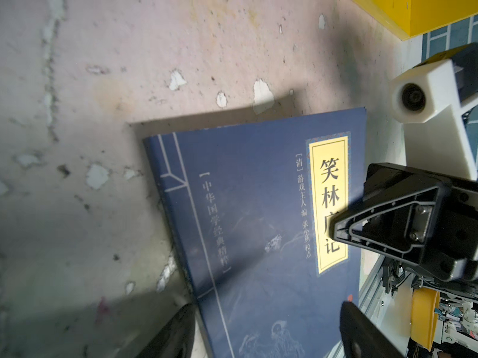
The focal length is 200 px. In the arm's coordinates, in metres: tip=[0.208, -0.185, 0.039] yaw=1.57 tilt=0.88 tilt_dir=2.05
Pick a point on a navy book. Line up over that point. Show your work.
Navy book: at (255, 184)
Where the gripper would land: (241, 298)
Offset right in the image ≈ 0.006 m
Offset up in the image ≈ 0.055 m
Image right, in the arm's axes = (cos(yaw), sin(yaw)) = (cos(1.57), sin(1.57)) = (0.001, 1.000)
Image up, in the arm's axes = (-sin(yaw), cos(yaw)) = (-1.000, 0.001)
Move = offset right * image right + offset up * image up = 0.006 * (0.001, 1.000) + 0.055 * (-1.000, 0.001) = (-0.055, 0.006) m
Target = tip + move = (0.208, -0.185) + (-0.055, 0.006) = (0.153, -0.179) m
Length of the move = sqrt((-0.055)^2 + 0.006^2) = 0.055 m
Lined up before the move (within 0.02 m)? 0.055 >= 0.02, so no
